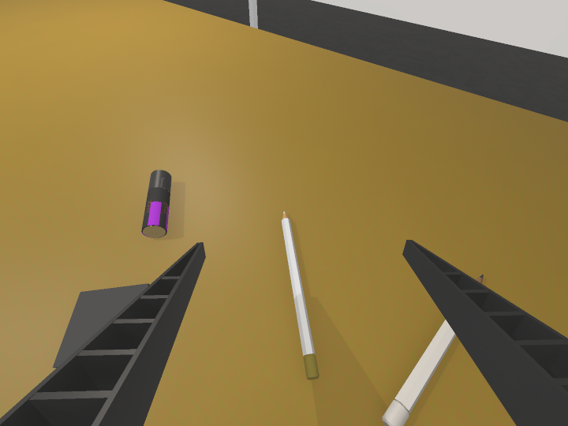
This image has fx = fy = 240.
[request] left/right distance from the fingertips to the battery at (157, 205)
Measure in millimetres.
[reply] 115 left
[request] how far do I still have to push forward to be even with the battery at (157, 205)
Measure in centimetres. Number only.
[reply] 7.8
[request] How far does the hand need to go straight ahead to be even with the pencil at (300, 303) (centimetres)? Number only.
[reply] 1.3
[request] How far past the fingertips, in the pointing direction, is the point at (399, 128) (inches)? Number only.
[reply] 8.8
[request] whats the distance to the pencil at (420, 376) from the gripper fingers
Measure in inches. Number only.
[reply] 4.1
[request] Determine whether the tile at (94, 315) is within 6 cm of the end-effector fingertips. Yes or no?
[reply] No
